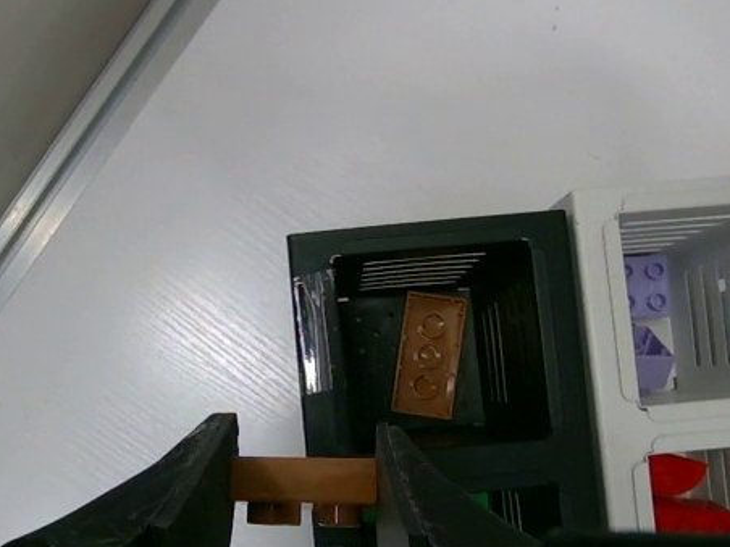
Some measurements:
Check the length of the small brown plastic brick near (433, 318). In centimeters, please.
6 centimeters
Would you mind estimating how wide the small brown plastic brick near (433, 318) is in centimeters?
3 centimeters
